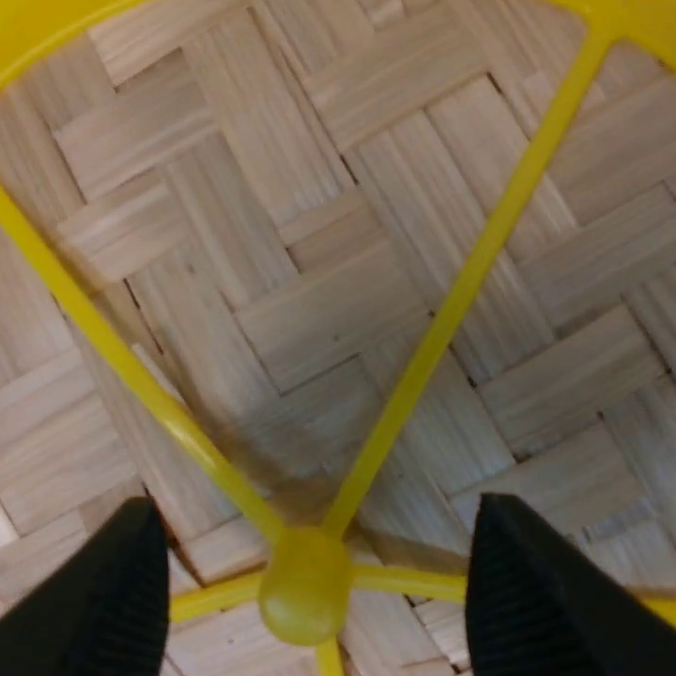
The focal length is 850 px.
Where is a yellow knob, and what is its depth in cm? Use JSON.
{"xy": [309, 571], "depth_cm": 13.9}
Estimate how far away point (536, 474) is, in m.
0.144
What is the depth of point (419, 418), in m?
0.145
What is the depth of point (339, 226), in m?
0.139
